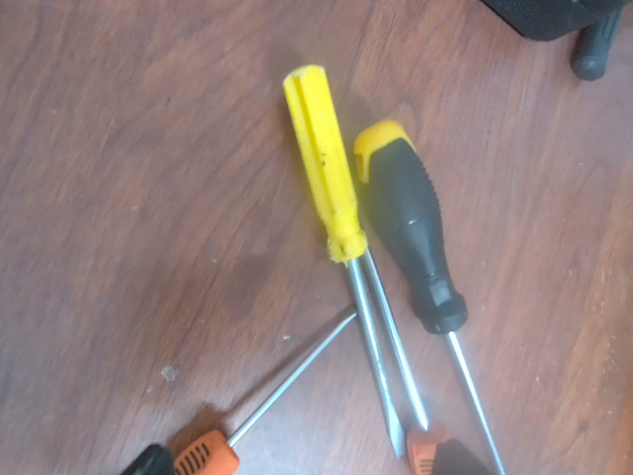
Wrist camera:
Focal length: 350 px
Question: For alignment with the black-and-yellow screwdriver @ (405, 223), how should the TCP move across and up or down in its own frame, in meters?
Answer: 0.039 m right, 0.033 m up

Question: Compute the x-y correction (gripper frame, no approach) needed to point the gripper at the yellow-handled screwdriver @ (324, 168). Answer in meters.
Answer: 0.006 m right, 0.054 m up

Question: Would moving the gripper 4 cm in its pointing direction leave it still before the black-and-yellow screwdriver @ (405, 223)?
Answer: yes

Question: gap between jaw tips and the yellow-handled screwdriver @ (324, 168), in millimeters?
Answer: 87 mm

